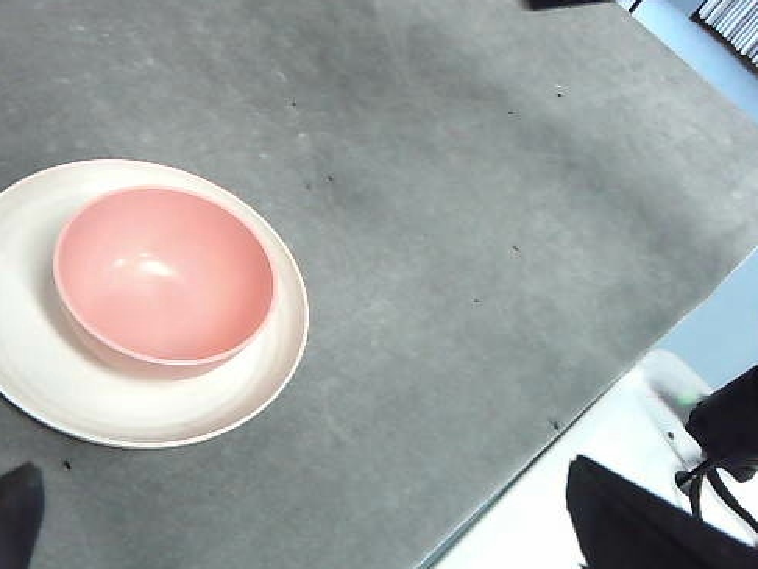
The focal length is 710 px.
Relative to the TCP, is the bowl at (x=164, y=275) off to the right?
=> no
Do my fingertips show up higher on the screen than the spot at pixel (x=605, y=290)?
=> no
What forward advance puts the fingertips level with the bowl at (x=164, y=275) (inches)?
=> 12.6 inches
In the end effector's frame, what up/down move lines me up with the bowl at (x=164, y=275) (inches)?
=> down 2.5 inches
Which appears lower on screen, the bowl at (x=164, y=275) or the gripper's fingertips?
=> the gripper's fingertips
